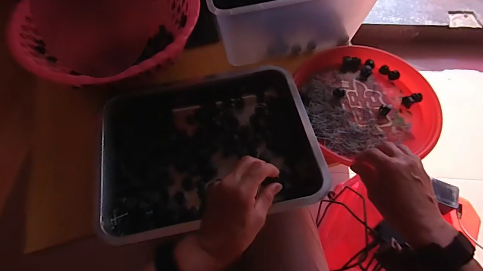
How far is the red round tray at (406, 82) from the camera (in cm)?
50.1
